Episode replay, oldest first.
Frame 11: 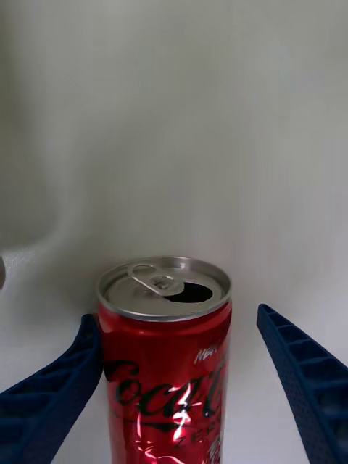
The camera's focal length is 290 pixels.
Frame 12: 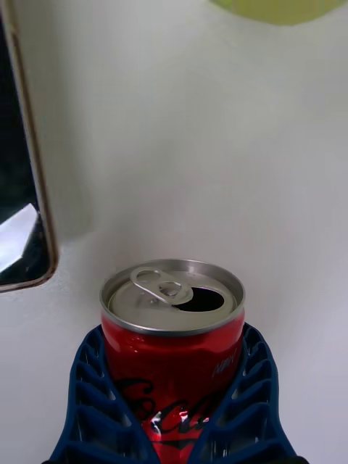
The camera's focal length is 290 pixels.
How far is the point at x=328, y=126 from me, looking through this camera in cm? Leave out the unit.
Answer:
18.1
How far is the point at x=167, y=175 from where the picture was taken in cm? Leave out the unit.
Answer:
16.0
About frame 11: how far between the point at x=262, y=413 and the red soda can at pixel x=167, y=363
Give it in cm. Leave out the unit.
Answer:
13.4
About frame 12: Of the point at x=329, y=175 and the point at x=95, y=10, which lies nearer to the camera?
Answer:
point at x=95, y=10
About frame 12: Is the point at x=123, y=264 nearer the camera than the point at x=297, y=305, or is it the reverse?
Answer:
point at x=123, y=264
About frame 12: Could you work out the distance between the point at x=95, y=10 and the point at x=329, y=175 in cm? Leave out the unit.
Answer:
16.6
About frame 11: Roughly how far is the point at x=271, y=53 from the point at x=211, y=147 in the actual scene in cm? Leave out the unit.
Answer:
5.1
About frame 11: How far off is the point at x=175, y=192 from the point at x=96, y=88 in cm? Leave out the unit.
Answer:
5.4
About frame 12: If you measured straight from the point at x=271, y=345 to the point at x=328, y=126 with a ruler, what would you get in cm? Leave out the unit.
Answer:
15.4
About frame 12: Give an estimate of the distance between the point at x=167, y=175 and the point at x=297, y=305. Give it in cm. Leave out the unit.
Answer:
13.2
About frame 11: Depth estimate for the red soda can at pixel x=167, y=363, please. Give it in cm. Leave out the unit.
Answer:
10.2
